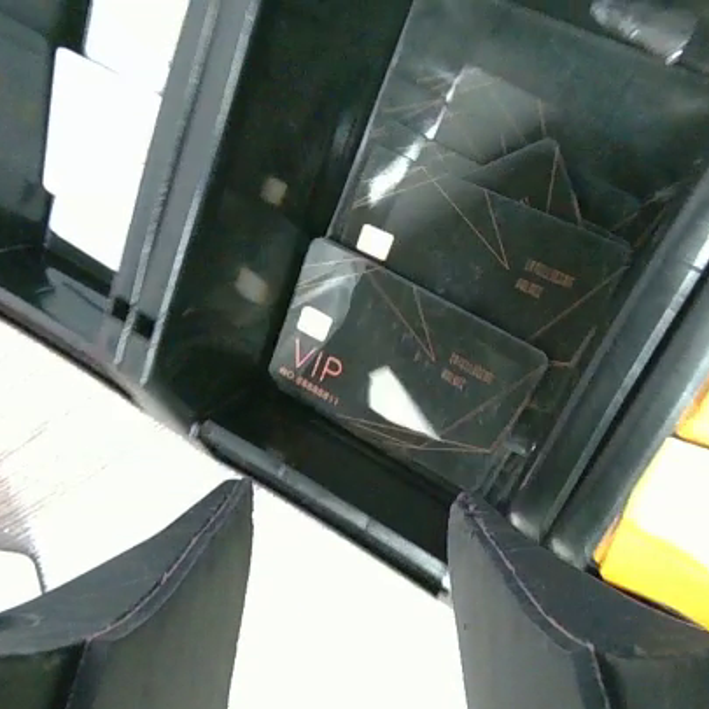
Input: Give me the longest visible dimension of the card at (429, 384).
Output: Roughly 8.4 centimeters at its longest.
Input: Tell me the width of the card at (429, 384) in the real world.
Output: It measures about 5.4 centimeters.
Input: From this vantage point, how far off is the card at (429, 384)?
Output: Around 22.4 centimeters.
